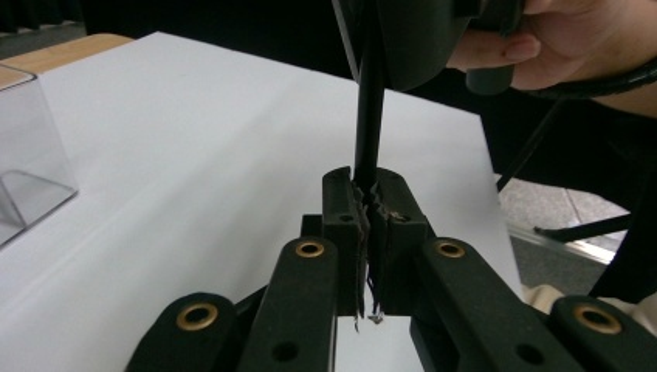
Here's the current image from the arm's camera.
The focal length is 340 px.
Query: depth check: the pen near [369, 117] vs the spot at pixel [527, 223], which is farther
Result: The spot at pixel [527, 223] is further away.
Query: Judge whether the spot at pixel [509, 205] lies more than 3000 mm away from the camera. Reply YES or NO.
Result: NO.
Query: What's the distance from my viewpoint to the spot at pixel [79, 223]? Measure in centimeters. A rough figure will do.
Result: About 22 cm.
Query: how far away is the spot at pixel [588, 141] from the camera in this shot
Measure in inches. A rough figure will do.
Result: Somewhere near 47 in.
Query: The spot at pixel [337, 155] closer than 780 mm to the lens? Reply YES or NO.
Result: YES.
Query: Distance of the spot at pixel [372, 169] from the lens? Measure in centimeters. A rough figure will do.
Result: It's 10 cm away.
